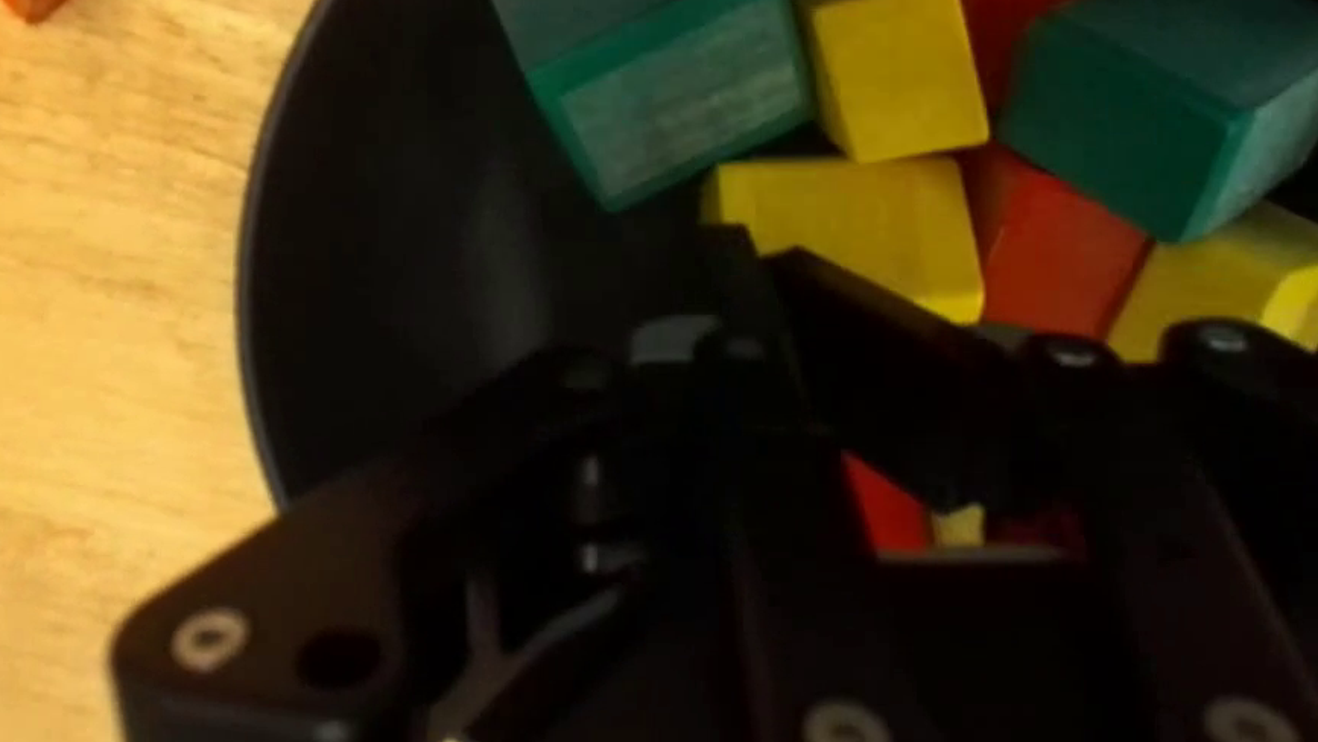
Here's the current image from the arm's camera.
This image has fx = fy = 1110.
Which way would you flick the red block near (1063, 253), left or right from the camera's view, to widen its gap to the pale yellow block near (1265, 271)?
left
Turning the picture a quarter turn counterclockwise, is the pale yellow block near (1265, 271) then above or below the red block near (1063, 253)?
above
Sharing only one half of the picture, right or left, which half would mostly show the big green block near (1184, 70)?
right
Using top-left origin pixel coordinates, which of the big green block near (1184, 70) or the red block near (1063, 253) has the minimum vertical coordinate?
the big green block
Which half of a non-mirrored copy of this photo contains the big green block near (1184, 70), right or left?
right
